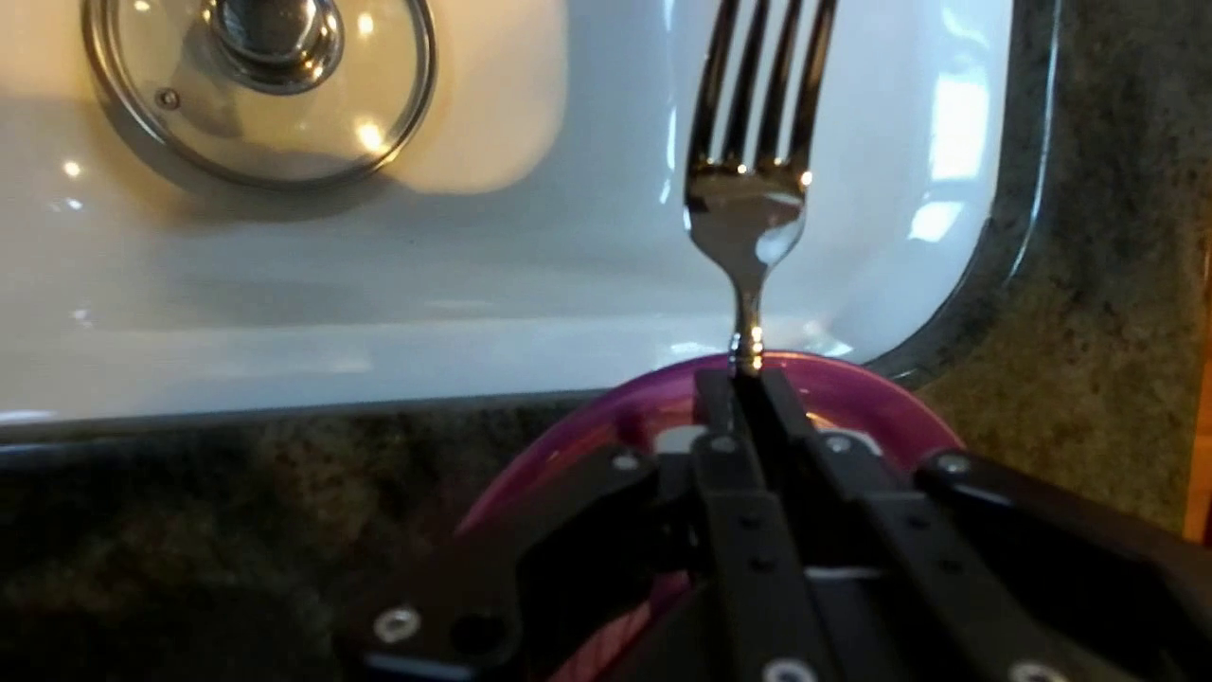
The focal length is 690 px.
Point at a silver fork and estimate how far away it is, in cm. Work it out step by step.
Location: (759, 91)
Edge pixels: (687, 172), (806, 189)
Apparent size = sqrt((806 - 687)^2 + (189 - 172)^2) = 120 px
True size: about 2.7 cm
Depth = focal length * true size / apparent size = 690 * 2.7 / 120 = 15.5 cm
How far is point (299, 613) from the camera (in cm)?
18.0
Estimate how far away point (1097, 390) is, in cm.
24.5
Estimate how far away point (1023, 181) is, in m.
0.23
